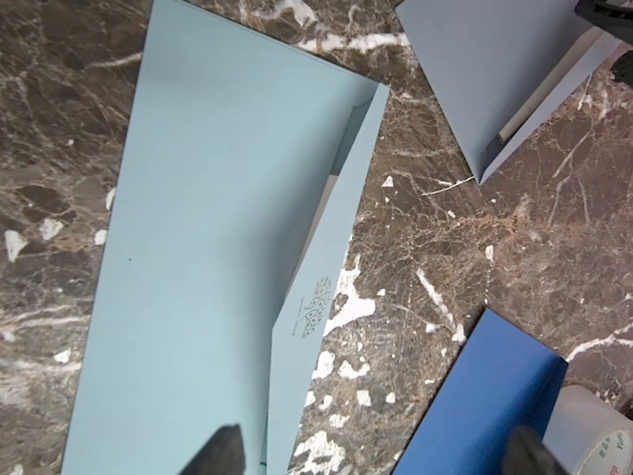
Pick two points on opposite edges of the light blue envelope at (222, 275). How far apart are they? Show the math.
Real size ≈ 10.3 cm
Endpoints: (104, 252), (332, 297)
Size in the image = √((332 - 104)² + (297 - 252)²) = 232 px
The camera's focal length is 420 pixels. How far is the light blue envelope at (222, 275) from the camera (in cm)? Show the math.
Depth = focal length · real size / size in the image = 420 · 10.3 / 232 = 18.6 cm
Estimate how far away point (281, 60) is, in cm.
18.9
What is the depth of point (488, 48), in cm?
24.1
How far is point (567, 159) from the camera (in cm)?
29.6
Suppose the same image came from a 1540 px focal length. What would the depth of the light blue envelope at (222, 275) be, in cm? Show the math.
Depth = focal length · real size / size in the image = 1540 · 10.3 / 232 = 68.4 cm
